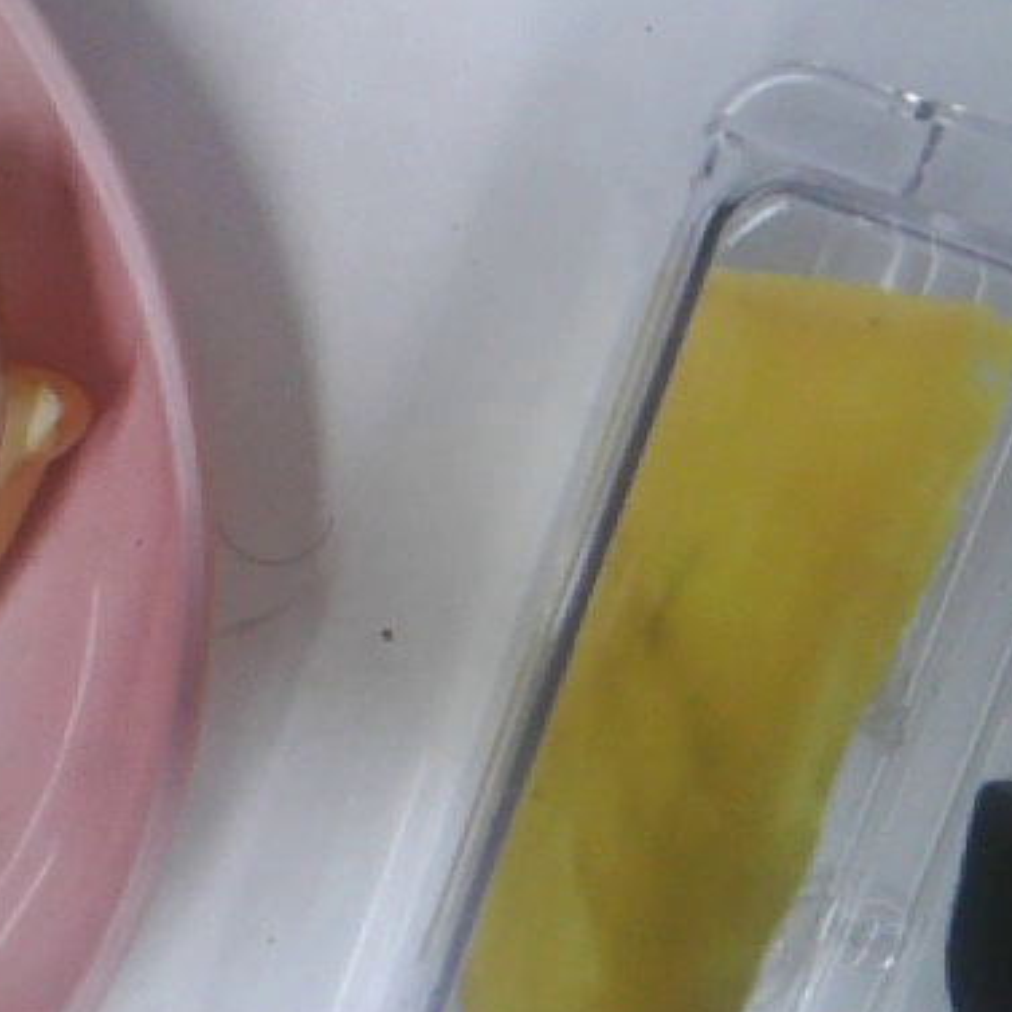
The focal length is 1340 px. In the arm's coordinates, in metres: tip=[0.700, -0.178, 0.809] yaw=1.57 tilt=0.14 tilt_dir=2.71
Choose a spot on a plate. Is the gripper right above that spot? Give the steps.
Plate: at (63, 696)
Where the gripper would land: (437, 647)
Offset right in the picture: about -0.048 m
Offset up in the picture: about -0.004 m
Picture right, in the arm's axes = (cos(yaw), sin(yaw)) = (cos(1.57), sin(1.57)) = (0.001, 1.000)
Picture up, in the arm's axes = (-sin(yaw), cos(yaw)) = (-1.000, 0.001)
Move = offset right * picture right + offset up * picture up = -0.048 * (0.001, 1.000) + (-0.004) * (-1.000, 0.001) = (0.004, -0.048) m
New position = tip + move = (0.700, -0.178) + (0.004, -0.048) = (0.704, -0.226) m
Length of the move = sqrt(0.004^2 + (-0.048)^2) = 0.048 m
Lined up (within 0.02 m)? 0.048 >= 0.02, so no
